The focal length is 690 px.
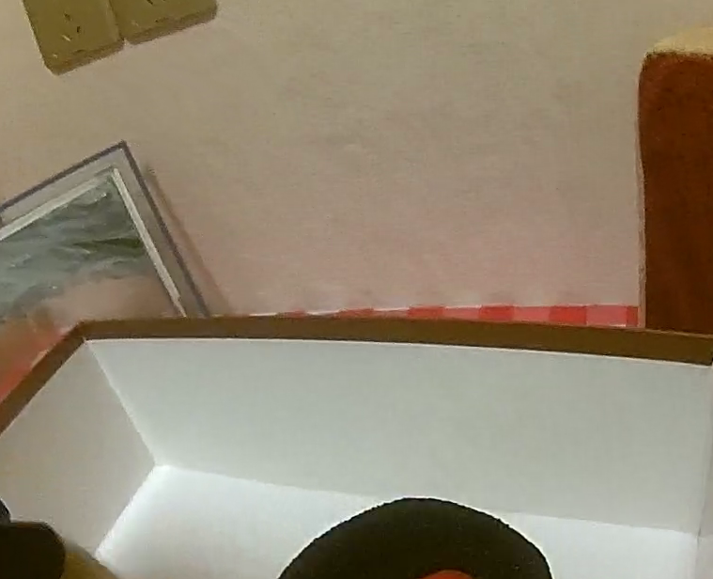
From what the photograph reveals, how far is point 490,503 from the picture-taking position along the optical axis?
0.336m

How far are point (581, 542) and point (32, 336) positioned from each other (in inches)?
16.09

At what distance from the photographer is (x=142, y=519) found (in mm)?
404

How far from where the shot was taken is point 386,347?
1.007 feet

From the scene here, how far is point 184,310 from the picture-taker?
0.542 metres

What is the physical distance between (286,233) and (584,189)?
0.746 feet

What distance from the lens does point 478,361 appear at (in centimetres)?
29.2

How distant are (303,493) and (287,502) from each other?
0.010m

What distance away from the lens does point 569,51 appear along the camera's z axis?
1.335 ft

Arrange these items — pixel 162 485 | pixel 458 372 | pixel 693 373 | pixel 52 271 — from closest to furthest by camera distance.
pixel 693 373 < pixel 458 372 < pixel 162 485 < pixel 52 271

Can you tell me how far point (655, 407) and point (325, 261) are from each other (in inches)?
12.92

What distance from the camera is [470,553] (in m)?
0.128

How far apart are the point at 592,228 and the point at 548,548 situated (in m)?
0.234

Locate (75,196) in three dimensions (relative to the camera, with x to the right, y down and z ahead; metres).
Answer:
(-0.213, -0.078, 0.506)

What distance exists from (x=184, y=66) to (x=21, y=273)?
0.193 meters

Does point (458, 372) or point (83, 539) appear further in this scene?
point (83, 539)

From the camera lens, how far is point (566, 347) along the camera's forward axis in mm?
270

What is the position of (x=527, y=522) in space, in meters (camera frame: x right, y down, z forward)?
(0.085, 0.113, 0.327)

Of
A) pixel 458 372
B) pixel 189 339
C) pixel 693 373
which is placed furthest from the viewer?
pixel 189 339

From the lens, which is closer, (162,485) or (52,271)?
(162,485)

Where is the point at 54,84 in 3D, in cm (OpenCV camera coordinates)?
(-25.1, -18.4, 54.0)

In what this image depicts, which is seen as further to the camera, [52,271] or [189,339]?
[52,271]

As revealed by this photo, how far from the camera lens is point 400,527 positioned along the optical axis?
0.134 meters
